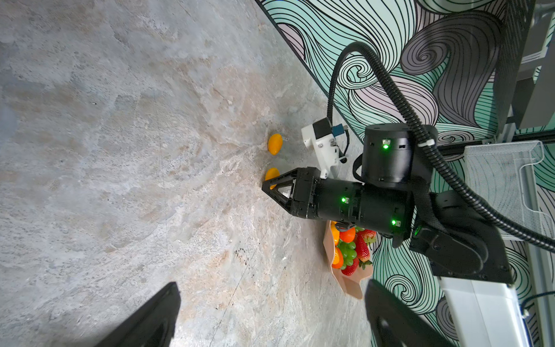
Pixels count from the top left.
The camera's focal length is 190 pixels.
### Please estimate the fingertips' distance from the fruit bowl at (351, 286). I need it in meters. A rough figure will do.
Close to 0.45m.

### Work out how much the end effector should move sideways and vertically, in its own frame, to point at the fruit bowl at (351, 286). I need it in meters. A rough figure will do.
Move 0.18m right and 0.33m down.

